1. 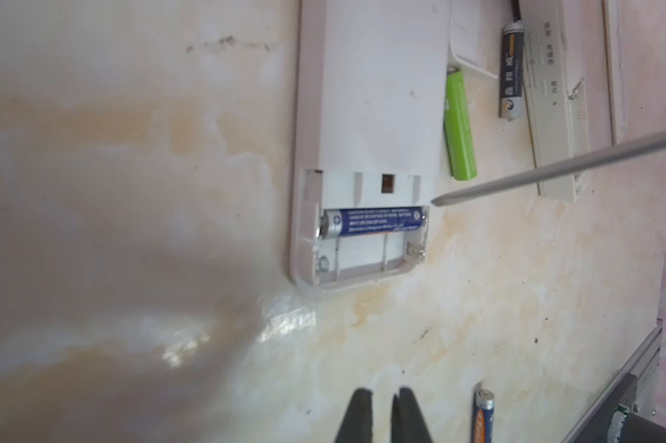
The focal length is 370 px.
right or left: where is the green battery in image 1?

right

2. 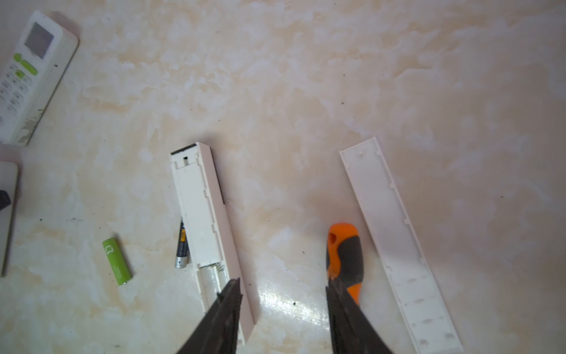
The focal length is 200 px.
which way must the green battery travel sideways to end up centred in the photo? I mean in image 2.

right

